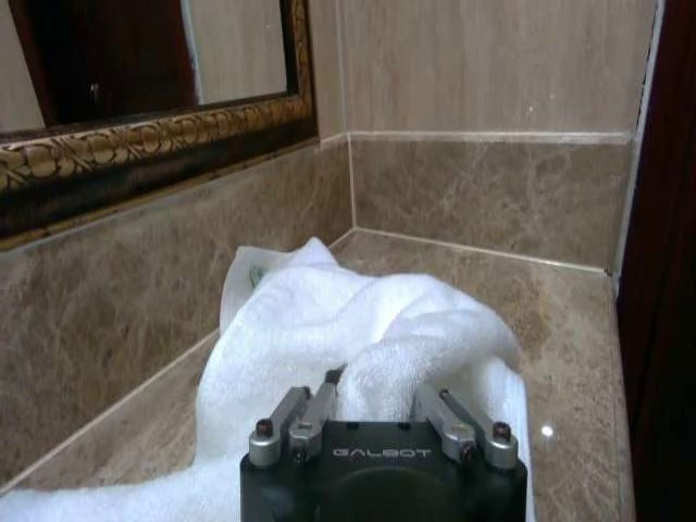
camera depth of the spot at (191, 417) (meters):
0.292
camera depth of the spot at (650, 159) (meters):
0.368
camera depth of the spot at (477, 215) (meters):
0.484
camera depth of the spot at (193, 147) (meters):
0.335
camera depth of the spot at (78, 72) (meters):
1.126
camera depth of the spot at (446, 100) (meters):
0.485
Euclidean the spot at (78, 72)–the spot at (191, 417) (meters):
1.240
